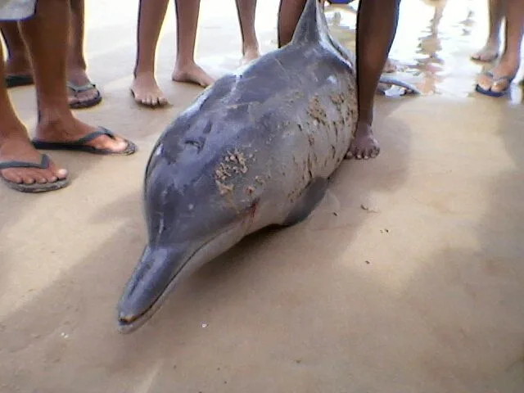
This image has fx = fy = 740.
In this image, the depth of the flip flop at pixel (83, 144) is roughly 2.01 m.
The distance between the lens and the blue flip flop at pixel (494, 81) is 2.59 m.
The depth of the point at (233, 182) is 1.47 m.
The z-distance from the camera to the point at (437, 216) is 1.78 m.
The blue flip flop at pixel (494, 81) and the flip flop at pixel (83, 144) sit about 1.44 m from each other.
From the lens, the point at (309, 278) is about 1.57 m away.
The camera is separated from the point at (286, 180) by 1.56 m.
